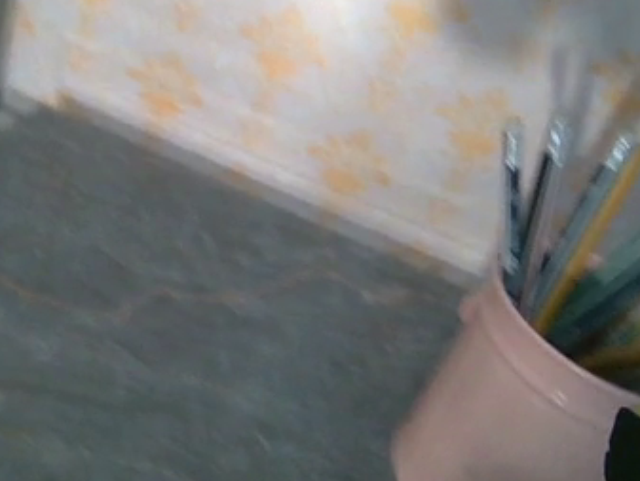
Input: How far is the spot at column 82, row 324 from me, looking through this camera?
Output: Close to 37.0 cm.
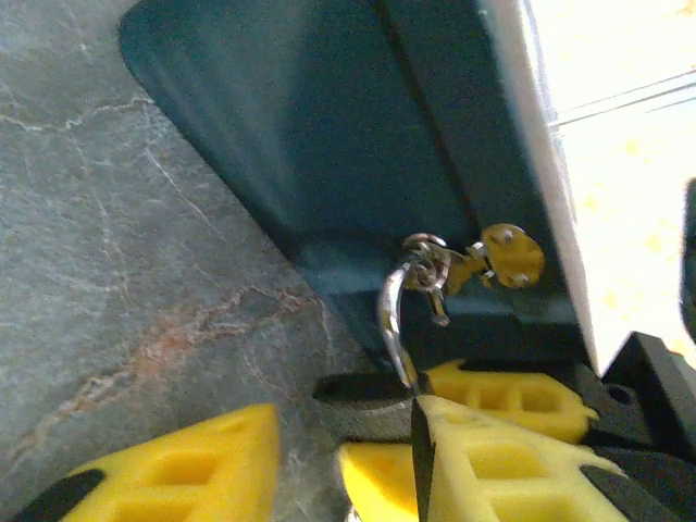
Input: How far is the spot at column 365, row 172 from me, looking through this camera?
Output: Close to 9.3 cm.
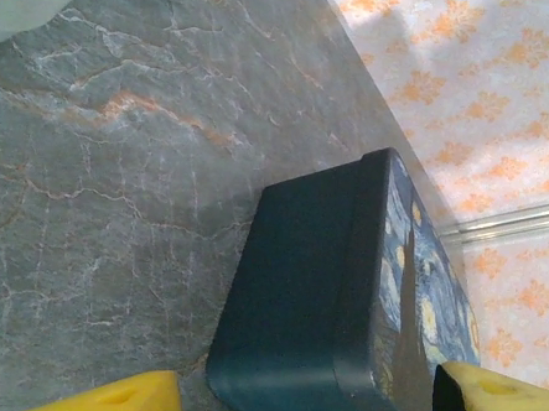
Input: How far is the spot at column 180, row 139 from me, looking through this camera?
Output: Close to 22.1 cm.
